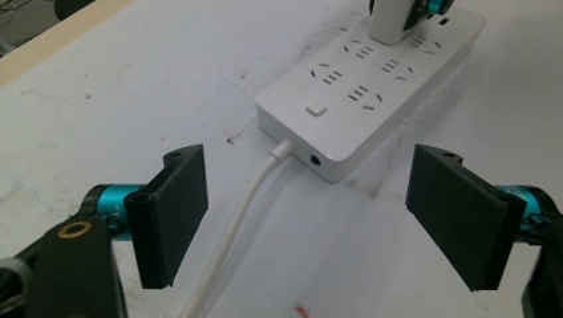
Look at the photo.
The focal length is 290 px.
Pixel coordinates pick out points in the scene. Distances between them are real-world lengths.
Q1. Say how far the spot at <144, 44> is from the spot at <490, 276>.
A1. Best guess: 35.5 cm.

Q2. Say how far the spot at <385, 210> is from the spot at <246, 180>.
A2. Best guess: 10.2 cm.

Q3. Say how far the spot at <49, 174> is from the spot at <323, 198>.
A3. Best guess: 21.7 cm.

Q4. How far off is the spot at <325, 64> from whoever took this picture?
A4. Close to 23.8 cm.

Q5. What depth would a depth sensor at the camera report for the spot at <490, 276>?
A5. About 7.2 cm from the camera.

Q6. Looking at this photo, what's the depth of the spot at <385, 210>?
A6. About 19.8 cm from the camera.

